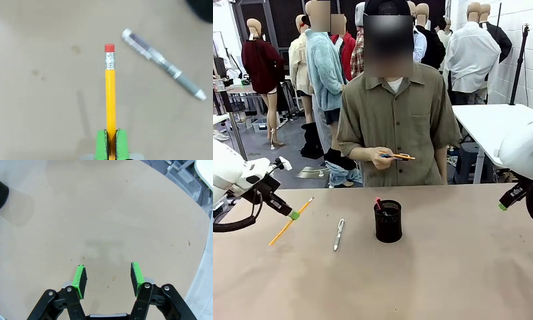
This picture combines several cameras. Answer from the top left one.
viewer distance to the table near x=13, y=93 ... 223 mm
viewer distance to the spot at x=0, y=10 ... 249 mm
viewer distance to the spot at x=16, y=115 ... 217 mm
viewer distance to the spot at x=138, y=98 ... 242 mm
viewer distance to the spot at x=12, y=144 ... 207 mm
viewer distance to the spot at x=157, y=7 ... 283 mm
